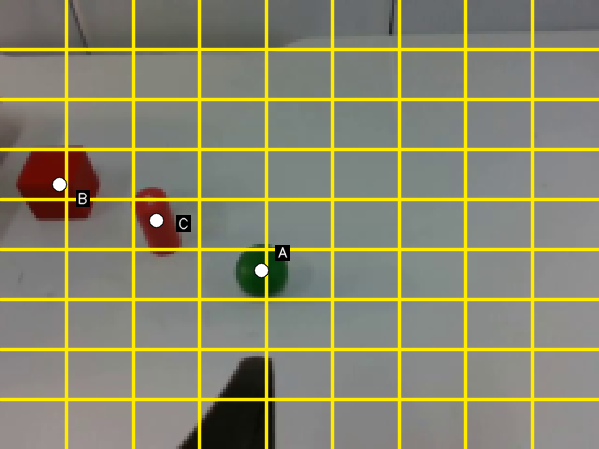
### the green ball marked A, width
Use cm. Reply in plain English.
The green ball marked A: about 4.3cm.

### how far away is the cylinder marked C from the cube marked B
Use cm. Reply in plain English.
Somewhere around 10.5cm.

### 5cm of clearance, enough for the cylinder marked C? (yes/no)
yes

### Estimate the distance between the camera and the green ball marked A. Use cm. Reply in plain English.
The green ball marked A sits about 45.6cm away.

